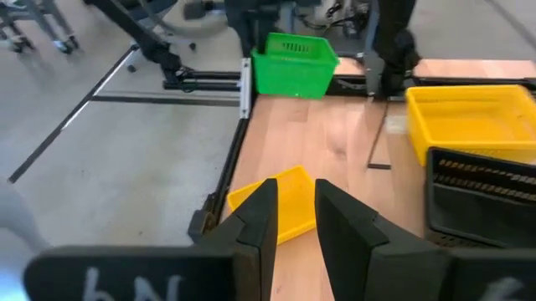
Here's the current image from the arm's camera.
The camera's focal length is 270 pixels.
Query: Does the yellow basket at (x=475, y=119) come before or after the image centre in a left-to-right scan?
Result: after
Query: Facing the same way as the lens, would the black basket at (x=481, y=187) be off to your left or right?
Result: right
